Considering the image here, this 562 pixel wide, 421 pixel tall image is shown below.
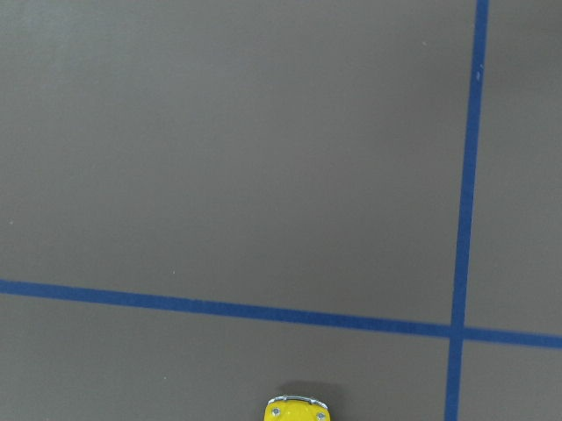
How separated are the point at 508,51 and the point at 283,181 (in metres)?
0.213

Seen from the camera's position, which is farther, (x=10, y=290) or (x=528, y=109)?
(x=528, y=109)

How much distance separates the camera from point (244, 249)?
1.031 feet

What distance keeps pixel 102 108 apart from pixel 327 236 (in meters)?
0.201

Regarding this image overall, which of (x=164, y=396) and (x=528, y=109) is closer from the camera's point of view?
(x=164, y=396)

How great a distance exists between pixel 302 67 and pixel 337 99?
0.037 meters

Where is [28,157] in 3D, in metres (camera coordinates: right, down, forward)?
(-0.193, -0.042, 0.311)

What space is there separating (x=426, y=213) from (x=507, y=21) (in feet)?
0.566

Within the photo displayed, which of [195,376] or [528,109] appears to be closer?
[195,376]

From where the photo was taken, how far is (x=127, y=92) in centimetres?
31.7

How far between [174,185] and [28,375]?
0.583ft

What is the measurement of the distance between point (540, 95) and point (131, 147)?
329mm

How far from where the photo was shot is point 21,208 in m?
0.309

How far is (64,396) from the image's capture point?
0.989ft

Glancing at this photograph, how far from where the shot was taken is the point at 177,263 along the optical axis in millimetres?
312

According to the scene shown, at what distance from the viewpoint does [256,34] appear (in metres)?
0.323

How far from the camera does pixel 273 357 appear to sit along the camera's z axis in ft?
1.019

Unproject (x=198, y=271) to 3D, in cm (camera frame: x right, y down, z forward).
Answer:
(-6.4, 4.5, 31.2)

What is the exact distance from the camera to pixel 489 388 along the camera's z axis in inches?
12.37

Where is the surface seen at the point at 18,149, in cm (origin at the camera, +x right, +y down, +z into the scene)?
(-20.1, -4.8, 31.1)

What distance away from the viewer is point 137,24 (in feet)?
1.050
